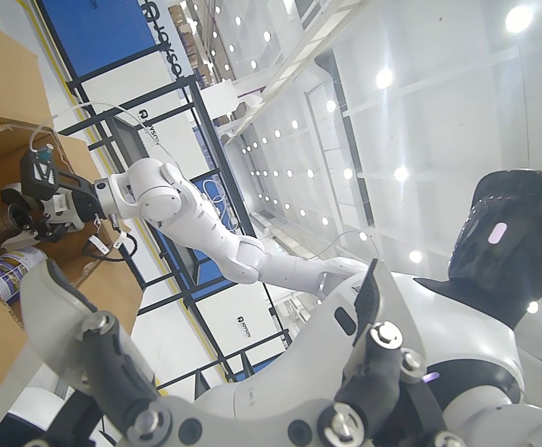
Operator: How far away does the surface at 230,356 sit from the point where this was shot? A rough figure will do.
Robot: 67 inches
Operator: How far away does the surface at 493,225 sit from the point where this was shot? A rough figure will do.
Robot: 18 inches
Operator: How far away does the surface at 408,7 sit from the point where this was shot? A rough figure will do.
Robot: 180 inches
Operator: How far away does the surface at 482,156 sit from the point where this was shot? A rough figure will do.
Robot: 194 inches
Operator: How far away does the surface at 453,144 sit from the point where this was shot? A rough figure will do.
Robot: 190 inches
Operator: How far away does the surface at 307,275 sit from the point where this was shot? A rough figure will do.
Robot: 25 inches
